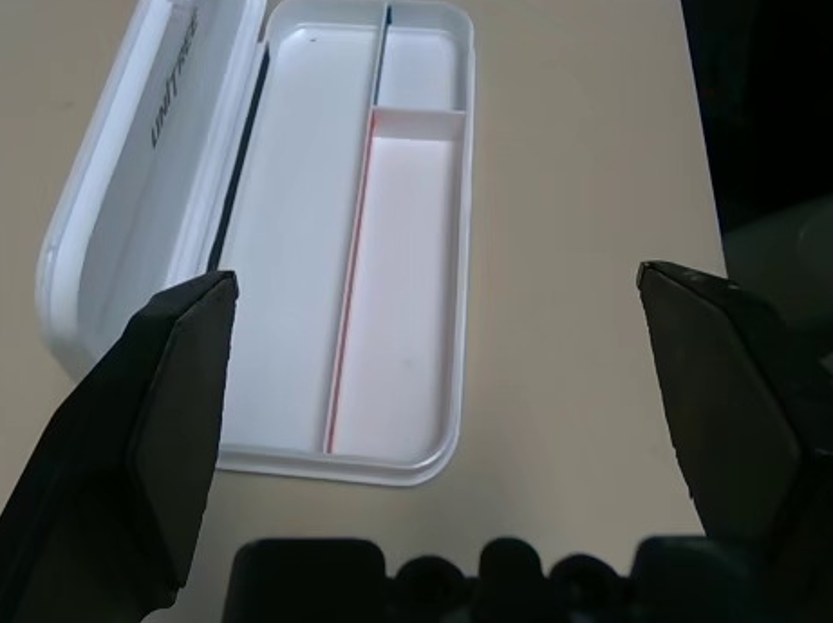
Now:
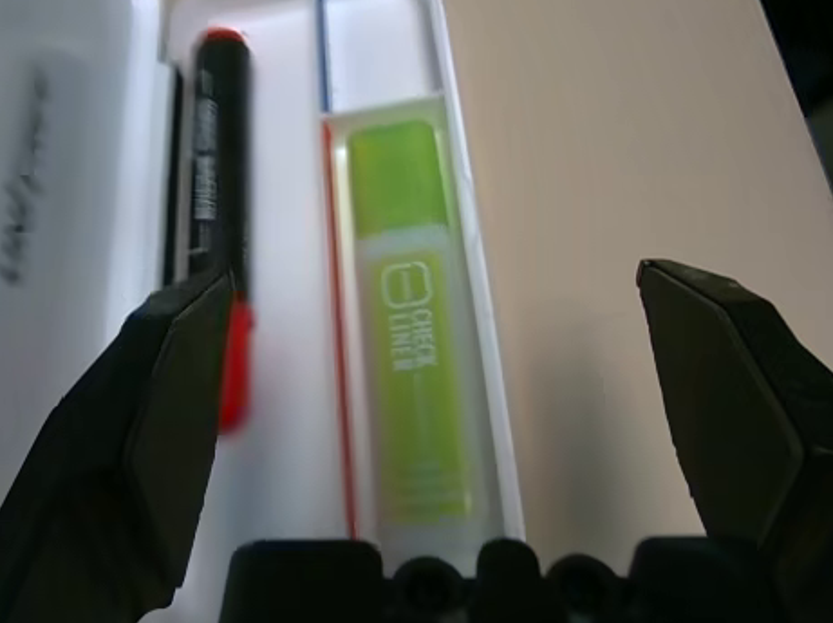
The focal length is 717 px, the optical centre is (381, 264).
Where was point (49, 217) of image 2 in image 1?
[178, 115]
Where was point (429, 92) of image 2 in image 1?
[454, 111]
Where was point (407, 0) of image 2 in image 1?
[450, 46]
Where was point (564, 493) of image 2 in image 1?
[493, 406]
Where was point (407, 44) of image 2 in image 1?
[443, 77]
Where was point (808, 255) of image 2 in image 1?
hidden
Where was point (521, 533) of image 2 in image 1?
[457, 424]
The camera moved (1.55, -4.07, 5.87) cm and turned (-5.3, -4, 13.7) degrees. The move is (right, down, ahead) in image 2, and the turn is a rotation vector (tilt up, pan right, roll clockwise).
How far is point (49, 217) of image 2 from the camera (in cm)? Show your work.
In image 1: (178, 115)
Lens distortion: small
With the camera's turn undone = (178, 115) rotated by (5.3, 4, -13.7) degrees = (190, 95)
Parallax in x = 190 - 49 = 141 px
Pixels from centre = 190 - 381 = -191 px
Depth = (focal length · move right - pixels from centre · move ahead) / parallax = (717 · 1.55 - (-191) · 5.87) / 141 = (1111.35 - (-1121.17)) / 141 = 2232.52 / 141 = 15.8 cm
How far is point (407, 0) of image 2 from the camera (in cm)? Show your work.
In image 1: (450, 46)
Lens distortion: small
With the camera's turn undone = (450, 46) rotated by (5.3, 4, -13.7) degrees = (440, -47)
Parallax in y = -47 - 0 = -47 px
Pixels from centre = -47 - 264 = -311 px
Depth = (focal length · move down - pixels from centre · move ahead) / parallax = (717 · (-4.07) - (-311) · 5.87) / (-47) = (-2918.19 - (-1825.57)) / (-47) = -1092.62 / (-47) = 23.2 cm
